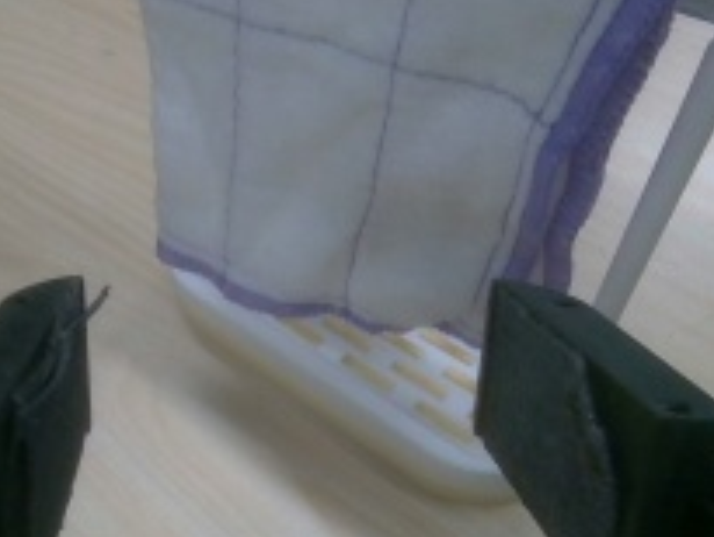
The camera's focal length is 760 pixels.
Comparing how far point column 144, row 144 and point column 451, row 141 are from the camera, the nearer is point column 451, row 141.
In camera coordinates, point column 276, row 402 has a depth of 11.1 in.
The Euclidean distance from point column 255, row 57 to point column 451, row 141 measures 2.1 in.
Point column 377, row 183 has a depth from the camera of 7.6 in.
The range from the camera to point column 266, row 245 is 8.8 in.
